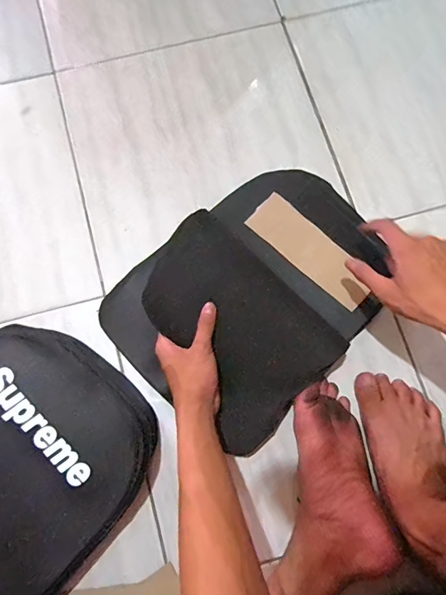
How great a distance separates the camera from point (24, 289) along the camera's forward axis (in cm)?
57.9

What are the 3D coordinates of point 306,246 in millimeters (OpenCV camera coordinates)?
(116, -71, 572)

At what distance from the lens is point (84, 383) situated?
51.3 centimetres

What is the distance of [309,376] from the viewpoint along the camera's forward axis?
21.39 inches

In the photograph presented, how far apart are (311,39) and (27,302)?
0.614 meters

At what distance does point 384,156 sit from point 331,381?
37.2 centimetres

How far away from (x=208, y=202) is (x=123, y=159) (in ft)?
0.490

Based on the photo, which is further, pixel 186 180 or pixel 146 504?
pixel 186 180

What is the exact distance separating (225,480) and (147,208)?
40.2cm

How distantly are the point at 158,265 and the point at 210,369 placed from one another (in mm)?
155

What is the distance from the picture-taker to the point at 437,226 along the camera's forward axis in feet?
2.030

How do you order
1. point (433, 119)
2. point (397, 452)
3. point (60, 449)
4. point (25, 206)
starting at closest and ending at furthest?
point (60, 449), point (397, 452), point (25, 206), point (433, 119)

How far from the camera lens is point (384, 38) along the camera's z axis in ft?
2.287

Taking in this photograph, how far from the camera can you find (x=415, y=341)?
22.78 inches

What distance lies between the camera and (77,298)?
1.892ft

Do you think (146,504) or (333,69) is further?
(333,69)

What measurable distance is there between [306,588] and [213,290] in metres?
0.362

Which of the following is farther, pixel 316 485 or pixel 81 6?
pixel 81 6

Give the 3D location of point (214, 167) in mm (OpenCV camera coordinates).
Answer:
(-14, -202, 636)

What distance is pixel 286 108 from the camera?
0.657 meters

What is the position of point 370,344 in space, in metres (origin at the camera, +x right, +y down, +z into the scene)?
(0.208, 0.067, 0.581)

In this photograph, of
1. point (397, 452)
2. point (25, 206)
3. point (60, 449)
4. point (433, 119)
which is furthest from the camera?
point (433, 119)

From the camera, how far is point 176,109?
65.3 cm
